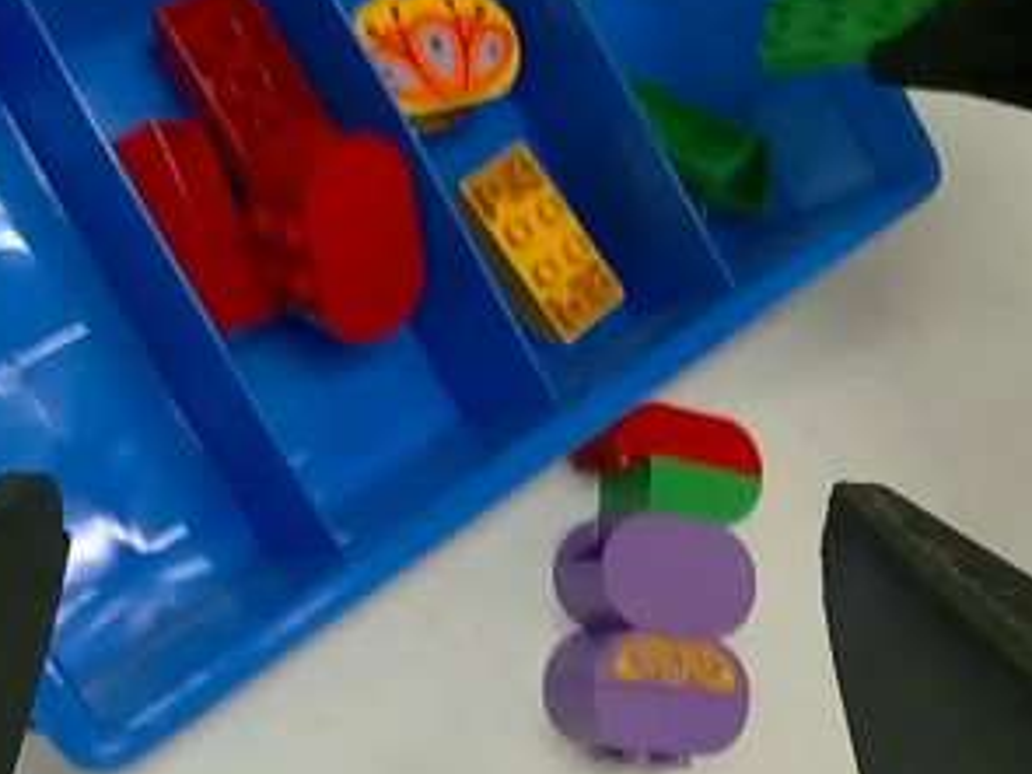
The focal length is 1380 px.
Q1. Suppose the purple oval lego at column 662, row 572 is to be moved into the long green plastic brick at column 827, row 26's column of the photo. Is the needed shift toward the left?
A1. no

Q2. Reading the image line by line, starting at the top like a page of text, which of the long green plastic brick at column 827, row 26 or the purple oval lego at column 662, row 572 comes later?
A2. the purple oval lego

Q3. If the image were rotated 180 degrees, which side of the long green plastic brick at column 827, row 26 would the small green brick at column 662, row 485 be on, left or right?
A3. right

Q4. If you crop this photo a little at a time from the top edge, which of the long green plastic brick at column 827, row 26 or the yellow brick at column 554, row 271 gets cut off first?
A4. the long green plastic brick

